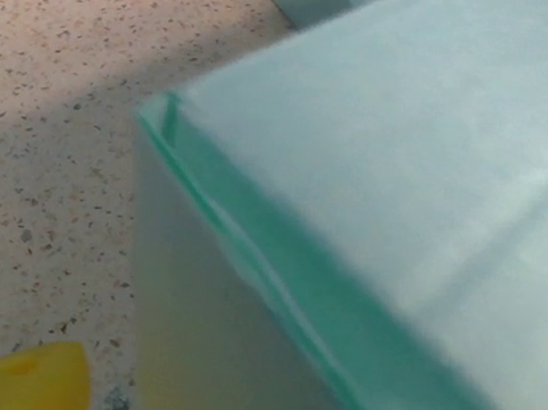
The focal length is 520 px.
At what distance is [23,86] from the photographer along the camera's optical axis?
218mm

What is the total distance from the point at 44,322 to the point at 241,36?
161 mm

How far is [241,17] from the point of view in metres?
0.259

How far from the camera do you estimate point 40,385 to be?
0.071 m

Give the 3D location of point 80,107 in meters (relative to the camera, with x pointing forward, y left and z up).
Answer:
(0.219, 0.086, 0.043)

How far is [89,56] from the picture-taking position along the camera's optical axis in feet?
0.761

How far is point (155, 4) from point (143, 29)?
1.9cm

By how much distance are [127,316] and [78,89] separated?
0.106m

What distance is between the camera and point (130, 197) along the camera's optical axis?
20.5cm

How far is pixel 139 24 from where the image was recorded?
24.6 cm

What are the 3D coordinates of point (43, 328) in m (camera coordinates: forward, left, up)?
(0.177, 0.082, -0.044)

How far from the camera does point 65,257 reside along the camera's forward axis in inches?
7.46

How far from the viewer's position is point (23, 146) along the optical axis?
20.6 cm

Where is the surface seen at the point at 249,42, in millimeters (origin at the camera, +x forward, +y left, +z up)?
(252, 12, 80)

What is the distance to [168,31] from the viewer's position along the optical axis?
24.7 centimetres
